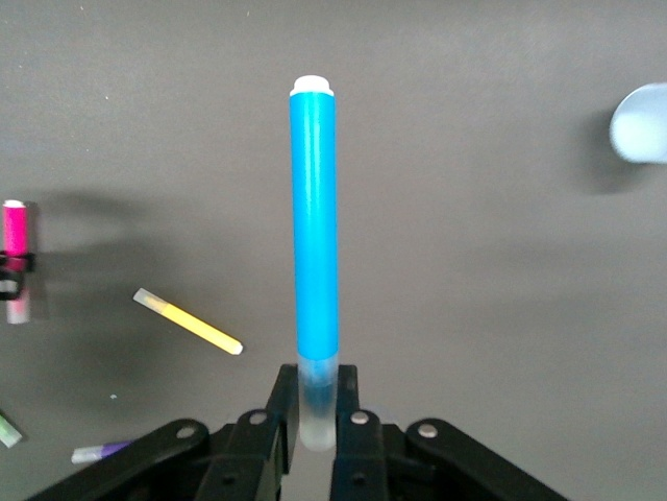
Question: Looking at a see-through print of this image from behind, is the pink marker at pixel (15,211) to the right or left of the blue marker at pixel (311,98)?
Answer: right

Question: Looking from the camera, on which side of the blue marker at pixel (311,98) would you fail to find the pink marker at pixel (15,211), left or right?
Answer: right

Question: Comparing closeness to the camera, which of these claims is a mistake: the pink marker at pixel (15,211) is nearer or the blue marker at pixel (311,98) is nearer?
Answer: the pink marker is nearer

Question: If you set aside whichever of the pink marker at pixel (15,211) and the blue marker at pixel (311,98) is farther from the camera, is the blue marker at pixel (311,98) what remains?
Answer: yes

